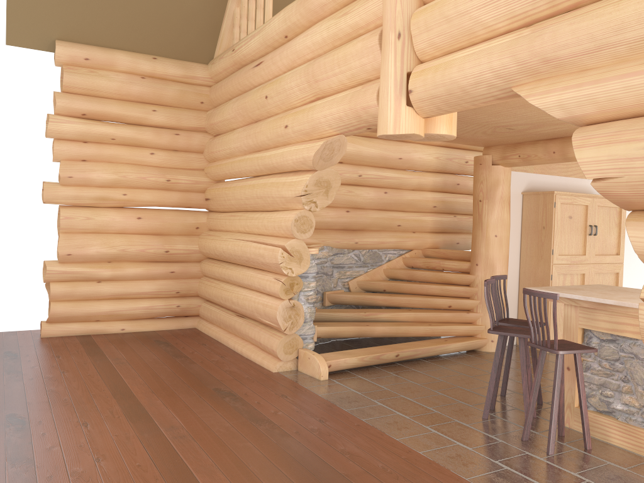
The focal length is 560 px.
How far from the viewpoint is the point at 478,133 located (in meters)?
7.17

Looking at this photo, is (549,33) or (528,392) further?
(528,392)

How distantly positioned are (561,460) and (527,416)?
17.7 inches

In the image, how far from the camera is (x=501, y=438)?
4849mm

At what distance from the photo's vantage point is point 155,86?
28.8 feet

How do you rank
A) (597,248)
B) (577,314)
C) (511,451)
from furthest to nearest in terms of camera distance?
(597,248) > (577,314) > (511,451)

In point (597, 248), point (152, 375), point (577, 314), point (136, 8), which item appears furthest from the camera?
point (597, 248)

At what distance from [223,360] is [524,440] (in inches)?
153

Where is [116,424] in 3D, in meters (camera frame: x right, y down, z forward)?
(-1.80, 1.61, 4.89)

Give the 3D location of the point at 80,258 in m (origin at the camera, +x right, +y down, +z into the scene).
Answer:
(-3.65, 0.26, 8.41)

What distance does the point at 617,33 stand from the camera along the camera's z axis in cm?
306

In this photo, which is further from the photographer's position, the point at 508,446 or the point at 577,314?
the point at 577,314

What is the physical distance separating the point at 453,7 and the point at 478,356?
17.0ft

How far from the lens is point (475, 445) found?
4.68 meters

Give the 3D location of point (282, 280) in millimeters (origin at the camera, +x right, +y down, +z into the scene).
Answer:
(-484, 469, 6763)

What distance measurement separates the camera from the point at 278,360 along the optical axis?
686cm

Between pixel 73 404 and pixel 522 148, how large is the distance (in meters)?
6.36

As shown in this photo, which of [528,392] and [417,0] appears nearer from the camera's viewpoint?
[417,0]

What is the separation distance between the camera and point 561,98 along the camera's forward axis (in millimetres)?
3386

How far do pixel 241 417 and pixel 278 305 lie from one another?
1.76 metres

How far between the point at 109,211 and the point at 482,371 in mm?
5980

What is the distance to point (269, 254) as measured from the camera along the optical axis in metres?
6.84

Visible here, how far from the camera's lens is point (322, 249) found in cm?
840
